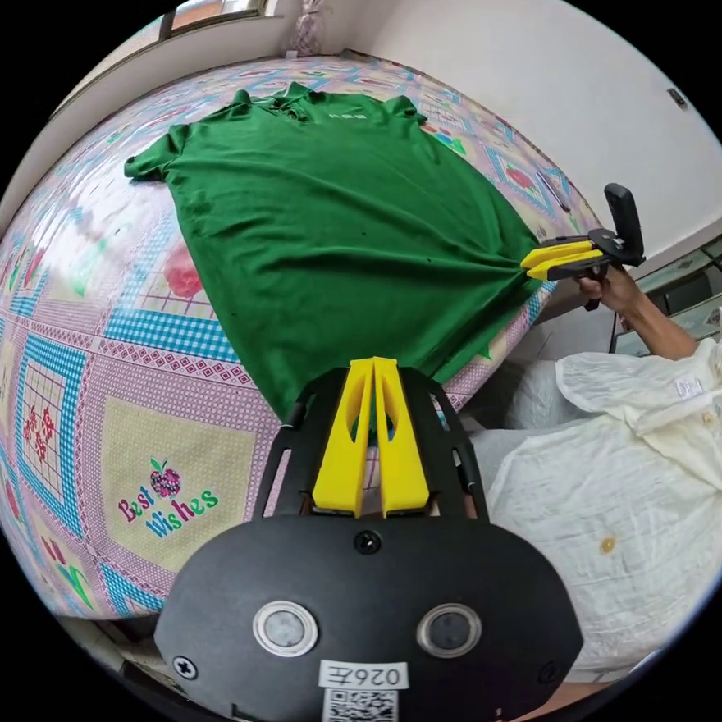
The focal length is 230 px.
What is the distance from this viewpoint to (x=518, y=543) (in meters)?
0.04

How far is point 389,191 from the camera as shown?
11.69 inches

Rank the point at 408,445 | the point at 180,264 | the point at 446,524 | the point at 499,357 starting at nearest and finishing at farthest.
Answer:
the point at 446,524 < the point at 408,445 < the point at 180,264 < the point at 499,357

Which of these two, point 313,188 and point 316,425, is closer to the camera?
point 316,425

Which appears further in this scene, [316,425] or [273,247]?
[273,247]

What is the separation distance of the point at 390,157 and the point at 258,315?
1.174 ft

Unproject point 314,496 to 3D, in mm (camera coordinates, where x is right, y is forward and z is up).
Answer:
(-14, 62, -41)

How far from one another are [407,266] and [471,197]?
0.883 feet

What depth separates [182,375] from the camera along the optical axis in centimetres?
19.5

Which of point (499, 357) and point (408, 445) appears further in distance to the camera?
point (499, 357)

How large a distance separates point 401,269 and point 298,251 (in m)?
0.12

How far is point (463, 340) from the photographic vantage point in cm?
27.6

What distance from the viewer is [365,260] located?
0.849 feet

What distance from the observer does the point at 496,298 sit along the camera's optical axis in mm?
294

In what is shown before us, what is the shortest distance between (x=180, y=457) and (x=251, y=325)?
0.502 feet

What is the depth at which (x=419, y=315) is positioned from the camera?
0.873 ft

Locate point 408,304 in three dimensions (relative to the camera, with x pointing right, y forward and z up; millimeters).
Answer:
(56, 265, 67)

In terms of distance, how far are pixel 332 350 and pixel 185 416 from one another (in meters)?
0.17

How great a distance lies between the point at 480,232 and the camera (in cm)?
33.2

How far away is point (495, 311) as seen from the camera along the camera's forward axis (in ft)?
0.98

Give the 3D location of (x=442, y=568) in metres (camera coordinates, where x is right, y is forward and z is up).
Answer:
(0.018, 0.038, -0.048)

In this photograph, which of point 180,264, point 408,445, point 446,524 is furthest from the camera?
point 180,264

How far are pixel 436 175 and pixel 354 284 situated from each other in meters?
0.31
